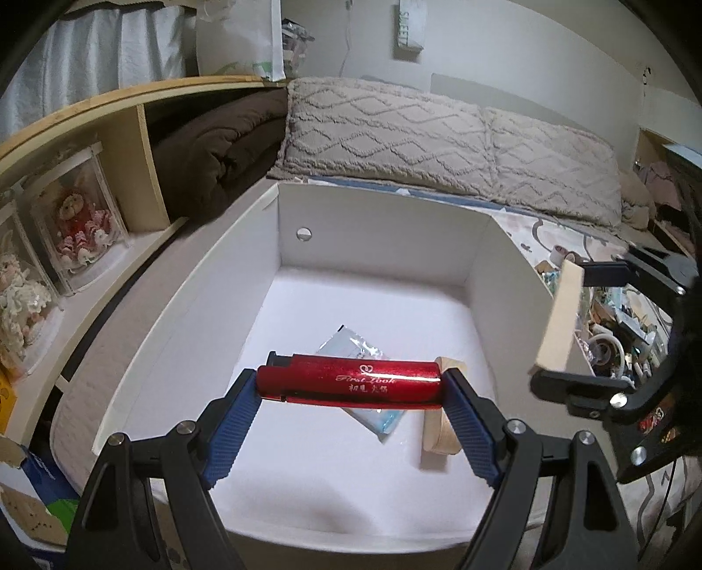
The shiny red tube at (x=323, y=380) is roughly 0.020 m across.
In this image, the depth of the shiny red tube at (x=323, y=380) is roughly 0.106 m.
